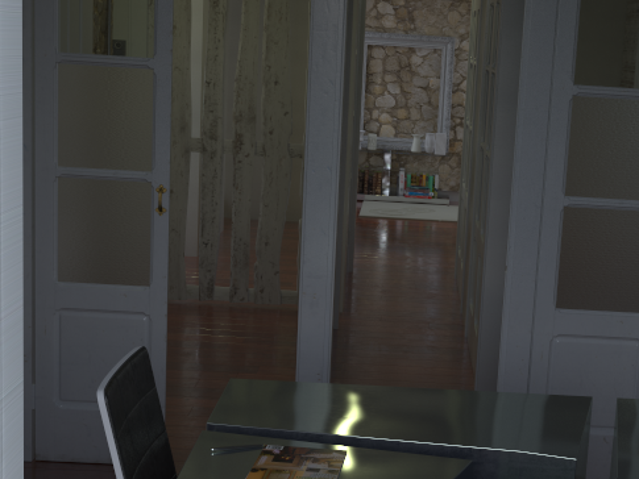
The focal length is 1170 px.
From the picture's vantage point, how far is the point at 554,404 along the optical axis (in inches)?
140

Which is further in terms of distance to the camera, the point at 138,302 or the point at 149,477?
the point at 138,302

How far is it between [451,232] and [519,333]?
249 inches

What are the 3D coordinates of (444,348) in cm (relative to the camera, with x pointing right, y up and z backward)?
(72, -63, -672)

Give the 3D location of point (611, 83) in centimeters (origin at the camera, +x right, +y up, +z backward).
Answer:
(112, 60, -439)

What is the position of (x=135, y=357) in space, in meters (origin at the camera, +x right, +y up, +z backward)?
(-0.46, -0.30, -3.03)

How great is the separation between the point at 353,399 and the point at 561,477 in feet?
2.38

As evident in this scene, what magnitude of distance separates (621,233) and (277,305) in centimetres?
349

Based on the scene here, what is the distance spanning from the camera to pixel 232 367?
619 cm

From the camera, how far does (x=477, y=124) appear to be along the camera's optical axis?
7.06 metres

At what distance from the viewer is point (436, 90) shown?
12.8 meters

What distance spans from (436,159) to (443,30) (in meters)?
1.41

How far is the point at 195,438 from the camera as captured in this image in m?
5.10

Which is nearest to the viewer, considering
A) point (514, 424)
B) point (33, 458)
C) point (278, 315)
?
point (514, 424)

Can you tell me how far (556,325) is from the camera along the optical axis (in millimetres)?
4548

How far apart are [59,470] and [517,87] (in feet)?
8.85

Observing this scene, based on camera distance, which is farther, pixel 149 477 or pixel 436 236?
pixel 436 236

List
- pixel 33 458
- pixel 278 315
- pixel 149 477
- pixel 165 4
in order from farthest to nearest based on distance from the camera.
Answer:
pixel 278 315 > pixel 33 458 > pixel 165 4 > pixel 149 477

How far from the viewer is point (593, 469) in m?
4.63

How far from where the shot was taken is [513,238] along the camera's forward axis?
450 cm

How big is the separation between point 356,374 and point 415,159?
6.99 metres

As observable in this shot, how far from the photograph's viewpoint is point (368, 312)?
7.53 metres

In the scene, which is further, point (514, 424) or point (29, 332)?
point (29, 332)
